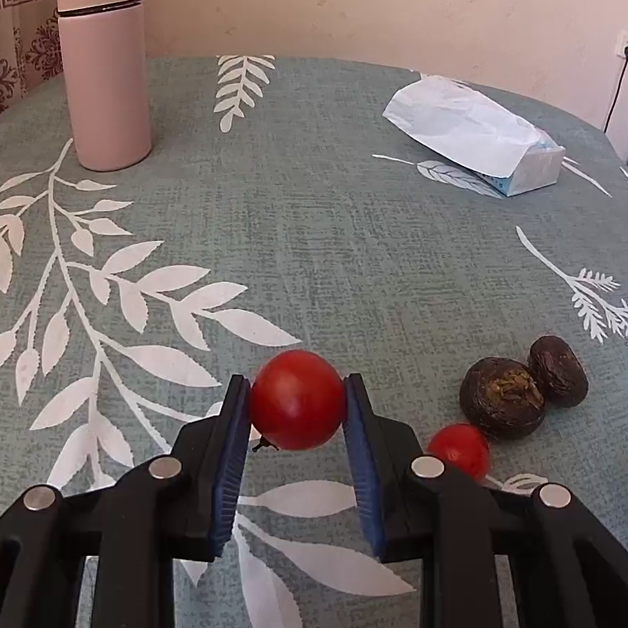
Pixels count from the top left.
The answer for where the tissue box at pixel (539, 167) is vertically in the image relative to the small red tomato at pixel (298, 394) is up.
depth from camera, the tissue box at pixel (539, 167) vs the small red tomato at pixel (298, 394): farther
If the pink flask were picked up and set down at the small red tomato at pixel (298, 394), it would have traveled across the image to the right.
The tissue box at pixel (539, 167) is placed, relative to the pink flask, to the right in this shot.
